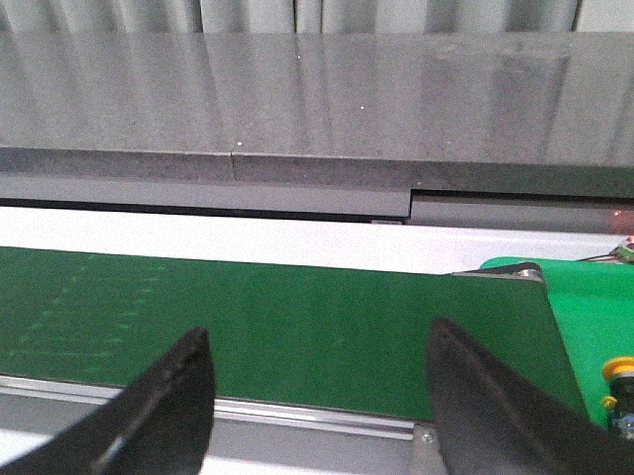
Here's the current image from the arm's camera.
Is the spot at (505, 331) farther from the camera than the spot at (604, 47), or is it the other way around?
The spot at (604, 47)

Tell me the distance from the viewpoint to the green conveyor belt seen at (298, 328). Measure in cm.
About 38.6 cm

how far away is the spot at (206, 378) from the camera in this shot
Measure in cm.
About 10.8 cm

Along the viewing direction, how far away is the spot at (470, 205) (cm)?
About 60.0 cm

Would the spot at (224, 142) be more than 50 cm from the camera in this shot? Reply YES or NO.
YES

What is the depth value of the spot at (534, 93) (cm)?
About 72.5 cm

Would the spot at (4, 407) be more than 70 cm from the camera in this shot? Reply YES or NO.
NO

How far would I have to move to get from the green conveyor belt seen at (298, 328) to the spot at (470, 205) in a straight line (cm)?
About 31.3 cm

